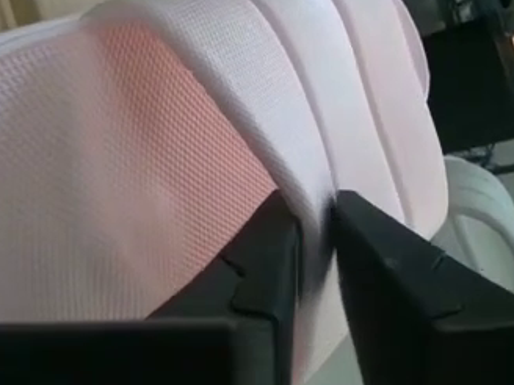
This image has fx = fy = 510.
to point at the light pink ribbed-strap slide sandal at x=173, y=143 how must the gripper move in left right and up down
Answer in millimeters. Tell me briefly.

I'd say 35 mm to the left and 11 mm up.

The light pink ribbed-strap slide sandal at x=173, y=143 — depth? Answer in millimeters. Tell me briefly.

117 mm or so.

